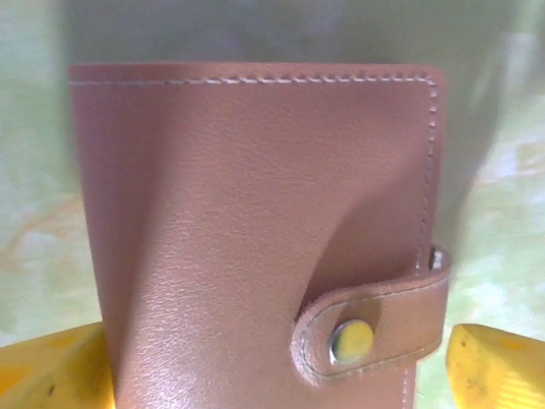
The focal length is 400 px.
How much distance separates the camera from the snapped-shut holder at pixel 249,234?
Answer:
7.1 centimetres
Estimate how far from the lens the snap at pixel 351,340 is.
Answer:
8.2 centimetres
What's the camera's distance to point 134,174?
Answer:
6.4 centimetres
Can you estimate how far the snapped-shut holder at pixel 249,234 is from the snap at pixel 351,340?
Answer:
3.2 centimetres
Judging by depth only, is point 316,208 nearer to the viewer than point 470,100?
Answer:
Yes
How much is the distance from point 50,359 to point 239,156?
Answer:
5.1 centimetres
what is distance between point 134,174 and point 316,208
Answer:
3.2 centimetres
Point 239,156: more than 10 centimetres from the lens or not?
Answer:
No
